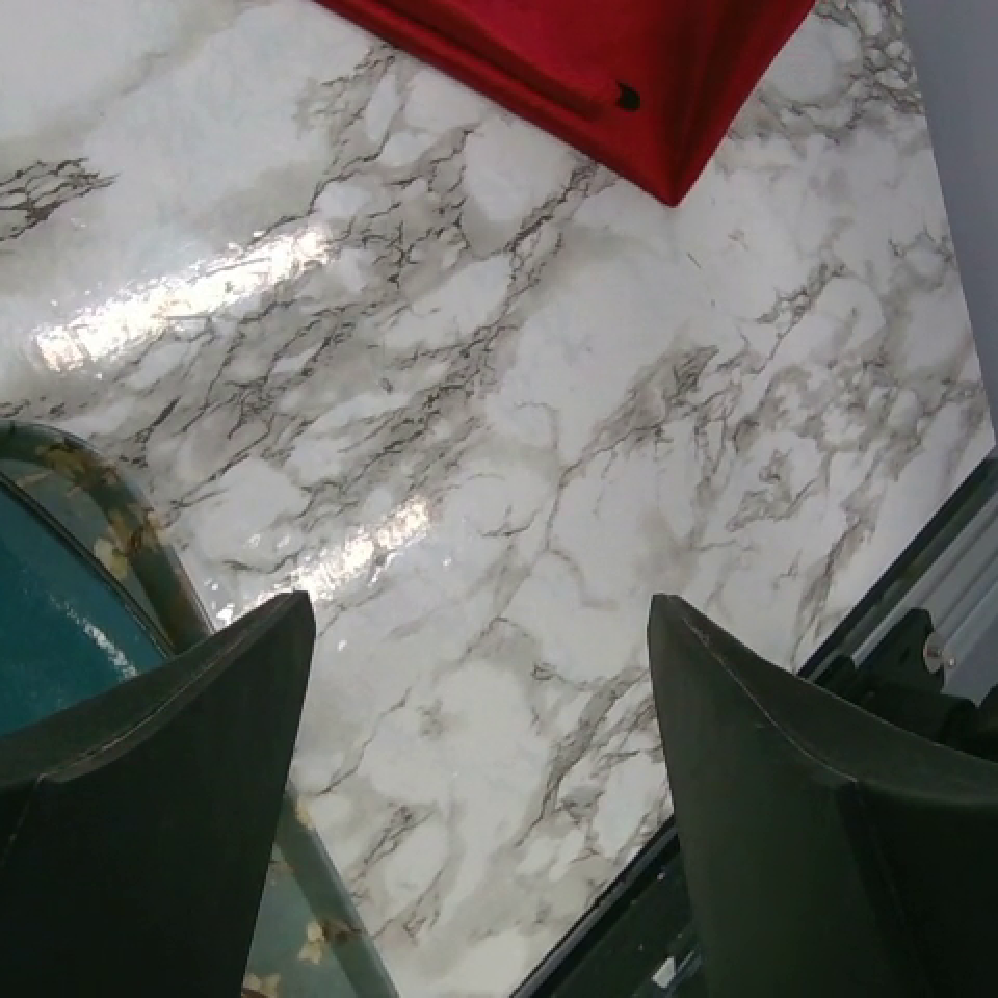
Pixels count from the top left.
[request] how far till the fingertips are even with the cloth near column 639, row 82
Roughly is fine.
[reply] 34 cm
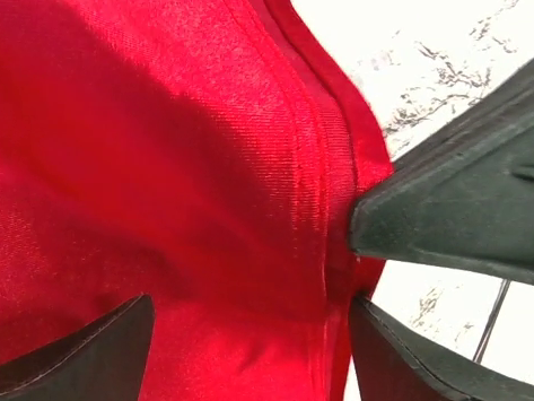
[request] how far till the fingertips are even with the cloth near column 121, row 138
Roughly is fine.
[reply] 5 cm
